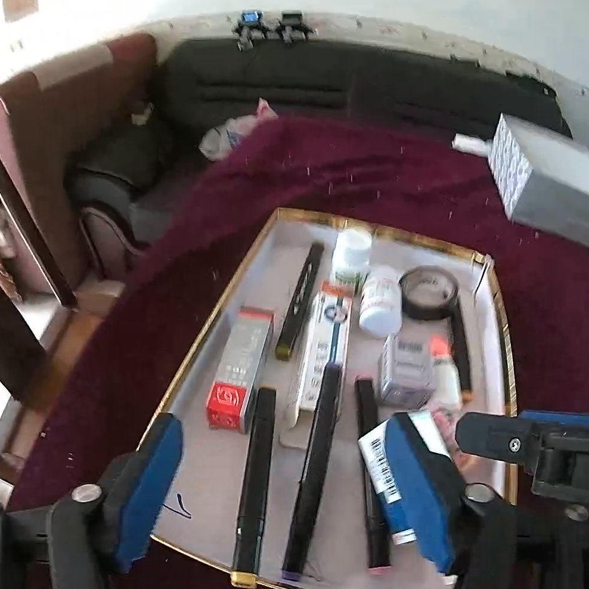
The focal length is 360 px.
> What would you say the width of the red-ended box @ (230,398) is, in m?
Something like 0.030 meters.
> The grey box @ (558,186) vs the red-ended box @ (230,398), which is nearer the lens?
Going with the red-ended box.
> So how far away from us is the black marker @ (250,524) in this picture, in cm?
That's 17.5 centimeters.
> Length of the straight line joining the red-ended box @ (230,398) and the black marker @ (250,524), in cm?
Around 8.5 centimeters.
